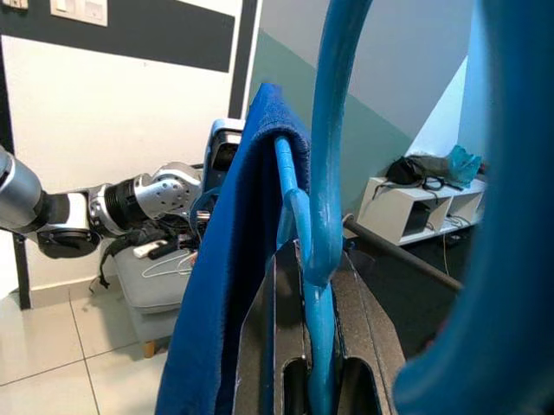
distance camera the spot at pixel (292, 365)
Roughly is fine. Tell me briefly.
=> Roughly 6 cm.
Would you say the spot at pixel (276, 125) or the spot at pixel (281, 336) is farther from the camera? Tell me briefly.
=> That would be the spot at pixel (276, 125).
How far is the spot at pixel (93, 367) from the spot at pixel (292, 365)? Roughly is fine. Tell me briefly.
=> I'd say 125 cm.
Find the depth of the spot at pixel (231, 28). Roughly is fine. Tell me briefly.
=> 121 cm.
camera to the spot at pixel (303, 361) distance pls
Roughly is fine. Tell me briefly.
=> 7 cm or so.
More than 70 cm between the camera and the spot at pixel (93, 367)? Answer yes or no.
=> yes
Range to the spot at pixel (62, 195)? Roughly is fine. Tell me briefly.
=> It's roughly 39 cm from the lens.
